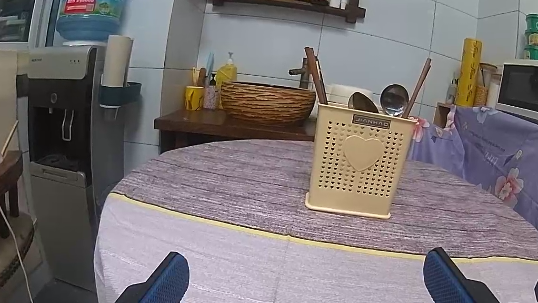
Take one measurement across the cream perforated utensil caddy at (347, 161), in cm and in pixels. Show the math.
Real size ≈ 13.1 cm
Opposite edges: (313, 156), (402, 169)
Size in the image = sqrt((402 - 313)^2 + (169 - 156)^2) = 90 px
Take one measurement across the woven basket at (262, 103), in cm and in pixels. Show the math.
Real size ≈ 13.4 cm
Opposite edges: (265, 123), (269, 85)
Size in the image = sqrt((269 - 265)^2 + (123 - 85)^2) = 38 px
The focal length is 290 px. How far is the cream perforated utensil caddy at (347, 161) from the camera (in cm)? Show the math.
Depth = focal length * real size / size in the image = 290 * 13.1 / 90 = 42.2 cm
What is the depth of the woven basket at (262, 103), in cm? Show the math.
Depth = focal length * real size / size in the image = 290 * 13.4 / 38 = 102.3 cm
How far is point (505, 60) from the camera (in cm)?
112.7
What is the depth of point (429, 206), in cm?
50.2
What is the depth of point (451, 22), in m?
1.34
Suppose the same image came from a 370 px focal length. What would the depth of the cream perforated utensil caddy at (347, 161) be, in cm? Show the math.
Depth = focal length * real size / size in the image = 370 * 13.1 / 90 = 53.9 cm
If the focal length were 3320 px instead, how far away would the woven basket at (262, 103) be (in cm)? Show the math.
Depth = focal length * real size / size in the image = 3320 * 13.4 / 38 = 1170.7 cm
